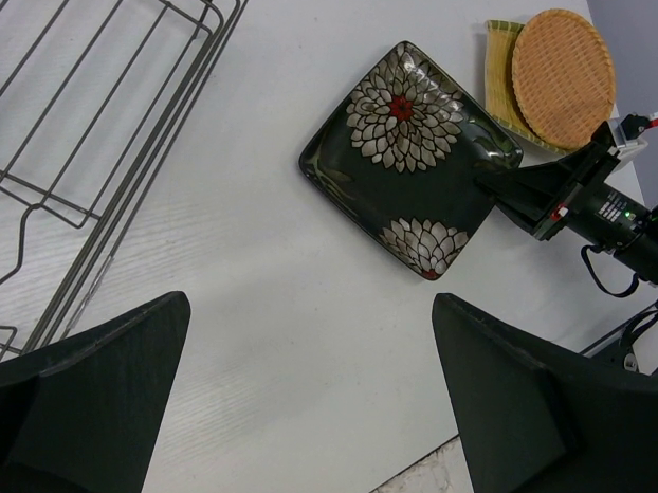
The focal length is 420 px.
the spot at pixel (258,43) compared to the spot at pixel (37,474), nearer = the spot at pixel (37,474)
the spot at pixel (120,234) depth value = 13.3 in
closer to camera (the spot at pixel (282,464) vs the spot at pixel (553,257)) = the spot at pixel (282,464)
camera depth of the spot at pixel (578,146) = 21.2 in
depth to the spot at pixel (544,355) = 3.4 in
